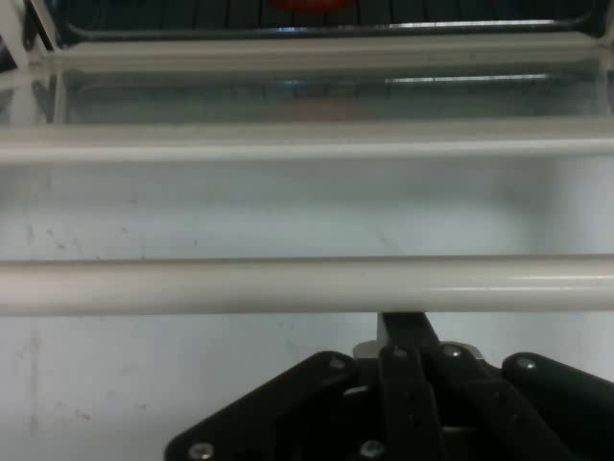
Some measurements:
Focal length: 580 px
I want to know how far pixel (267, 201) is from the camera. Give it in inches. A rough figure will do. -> Estimated at 14 inches.
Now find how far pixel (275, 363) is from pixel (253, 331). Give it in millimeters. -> The distance is about 22 millimeters.
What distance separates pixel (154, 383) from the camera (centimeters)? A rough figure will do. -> Around 32 centimeters.
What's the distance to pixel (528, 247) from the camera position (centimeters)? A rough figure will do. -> Close to 35 centimeters.
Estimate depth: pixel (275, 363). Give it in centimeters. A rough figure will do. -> Close to 32 centimeters.
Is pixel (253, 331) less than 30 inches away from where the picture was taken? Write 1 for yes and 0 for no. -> 1
